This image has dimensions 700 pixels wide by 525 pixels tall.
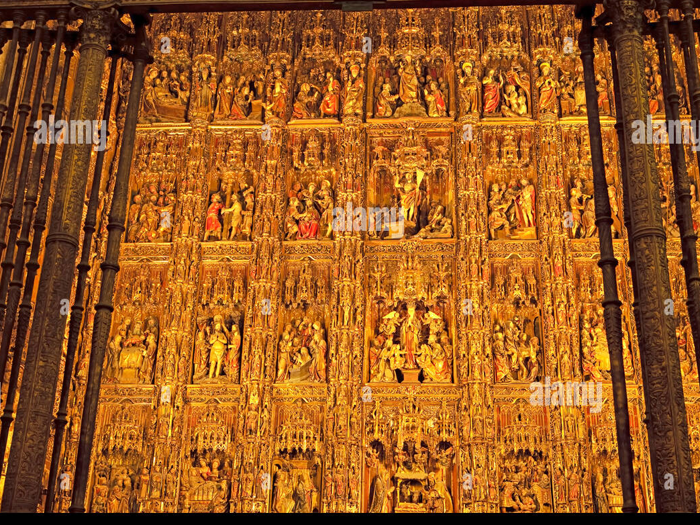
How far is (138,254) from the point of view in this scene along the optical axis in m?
14.0

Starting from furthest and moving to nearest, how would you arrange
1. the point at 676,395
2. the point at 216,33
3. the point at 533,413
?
the point at 216,33
the point at 533,413
the point at 676,395

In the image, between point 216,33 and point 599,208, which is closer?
point 599,208

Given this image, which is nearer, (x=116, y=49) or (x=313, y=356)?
(x=116, y=49)

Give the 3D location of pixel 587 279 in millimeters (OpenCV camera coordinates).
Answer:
(3412, 246, 13512)

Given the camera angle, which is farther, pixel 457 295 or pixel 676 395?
pixel 457 295

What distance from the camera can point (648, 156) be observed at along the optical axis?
616cm

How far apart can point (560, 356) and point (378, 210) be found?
3.52 metres

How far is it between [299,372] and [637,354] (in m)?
4.66

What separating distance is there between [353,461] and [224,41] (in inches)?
284

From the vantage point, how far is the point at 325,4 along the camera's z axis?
21.9 ft

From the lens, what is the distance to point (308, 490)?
1252 cm

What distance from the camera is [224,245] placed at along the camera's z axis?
14012 mm

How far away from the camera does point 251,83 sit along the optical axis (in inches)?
599

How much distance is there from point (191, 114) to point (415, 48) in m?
3.73

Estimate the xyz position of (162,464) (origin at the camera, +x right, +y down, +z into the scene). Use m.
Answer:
(-2.48, 2.68, 12.62)

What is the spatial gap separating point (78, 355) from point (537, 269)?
6.68 m

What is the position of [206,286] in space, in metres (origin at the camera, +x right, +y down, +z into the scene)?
(-2.09, 0.35, 13.80)

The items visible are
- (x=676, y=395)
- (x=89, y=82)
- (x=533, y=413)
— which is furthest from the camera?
(x=533, y=413)

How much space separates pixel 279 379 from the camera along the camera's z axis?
13.1 m

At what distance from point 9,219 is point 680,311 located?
9.49 m

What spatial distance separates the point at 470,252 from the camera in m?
13.6

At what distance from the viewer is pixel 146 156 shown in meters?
14.7
